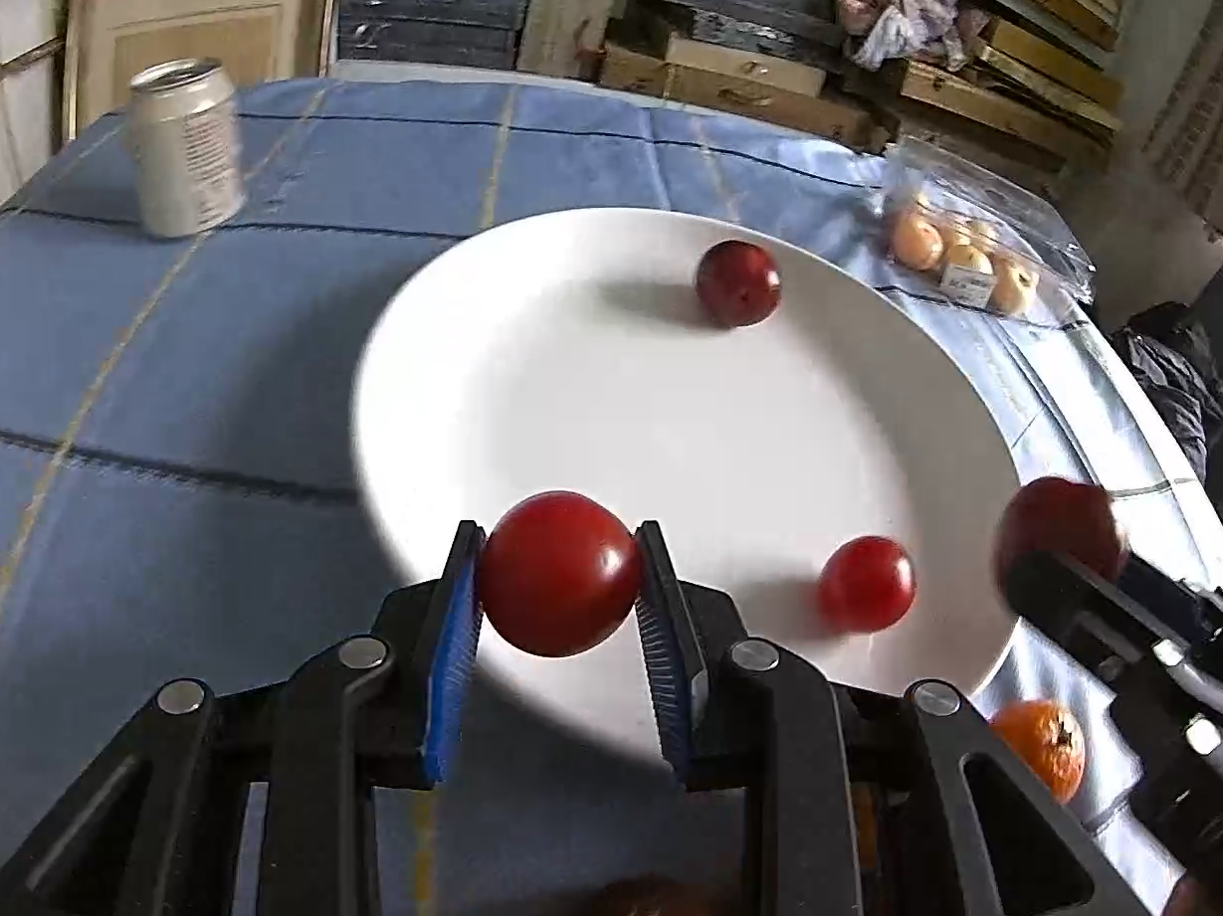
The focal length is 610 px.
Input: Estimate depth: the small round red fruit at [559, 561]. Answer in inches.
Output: About 4.1 inches.
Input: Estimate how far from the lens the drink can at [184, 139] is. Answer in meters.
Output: Around 0.244 meters.
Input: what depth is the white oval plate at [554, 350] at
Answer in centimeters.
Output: The depth is 24.8 centimeters.
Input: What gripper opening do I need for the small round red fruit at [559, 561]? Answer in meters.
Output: Around 0.029 meters, I'd say.
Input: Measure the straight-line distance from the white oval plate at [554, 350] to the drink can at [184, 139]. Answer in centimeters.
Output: My estimate is 21.3 centimeters.
